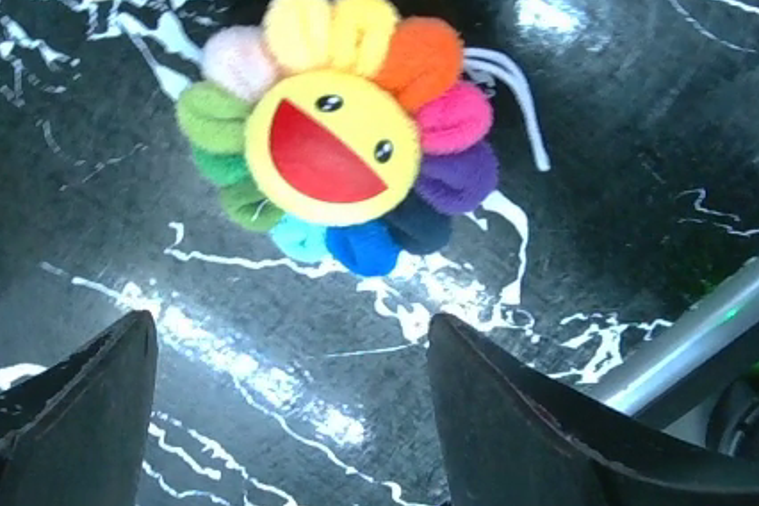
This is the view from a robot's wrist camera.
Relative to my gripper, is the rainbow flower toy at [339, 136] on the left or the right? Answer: Right, as far as I can tell.
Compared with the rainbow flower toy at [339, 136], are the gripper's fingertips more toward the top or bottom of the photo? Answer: The gripper's fingertips are nearer the bottom of the photo than the rainbow flower toy at [339, 136].
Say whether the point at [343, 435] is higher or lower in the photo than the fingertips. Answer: In the photo, the point at [343, 435] appears lower than the fingertips.
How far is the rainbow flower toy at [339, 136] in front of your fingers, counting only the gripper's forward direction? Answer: Approx. 1.3 in.
